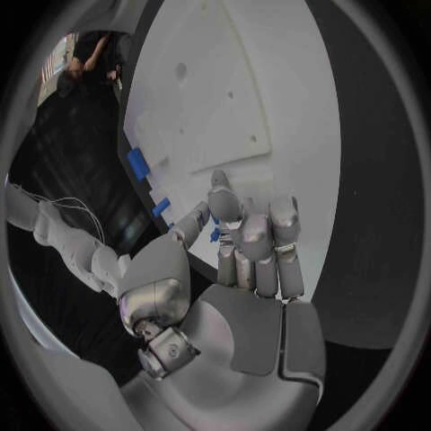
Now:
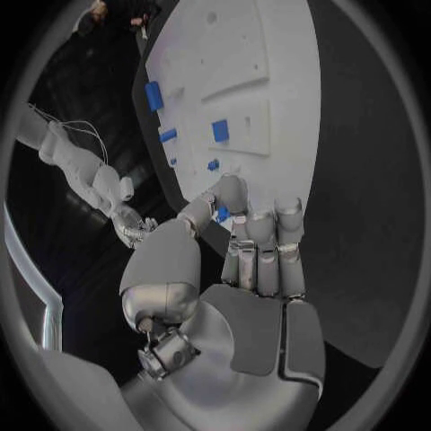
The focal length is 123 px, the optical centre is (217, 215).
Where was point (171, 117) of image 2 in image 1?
[161, 185]
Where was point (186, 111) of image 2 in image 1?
[176, 181]
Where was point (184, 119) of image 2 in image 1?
[176, 189]
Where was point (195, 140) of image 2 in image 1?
[191, 210]
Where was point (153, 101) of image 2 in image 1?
[138, 170]
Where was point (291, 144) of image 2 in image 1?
[302, 219]
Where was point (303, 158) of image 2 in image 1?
[317, 230]
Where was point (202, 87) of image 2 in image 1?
[189, 160]
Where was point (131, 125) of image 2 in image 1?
[123, 184]
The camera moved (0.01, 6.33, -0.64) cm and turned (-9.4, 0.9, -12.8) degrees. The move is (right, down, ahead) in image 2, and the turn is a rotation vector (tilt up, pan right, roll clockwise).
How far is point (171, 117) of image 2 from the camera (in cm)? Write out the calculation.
Match in image 1: (161, 185)
Lens distortion: too large to triangulate
Estimated depth: about 24.4 cm
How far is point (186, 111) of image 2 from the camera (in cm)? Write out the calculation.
Match in image 1: (176, 181)
Lens distortion: too large to triangulate
Estimated depth: about 19.7 cm
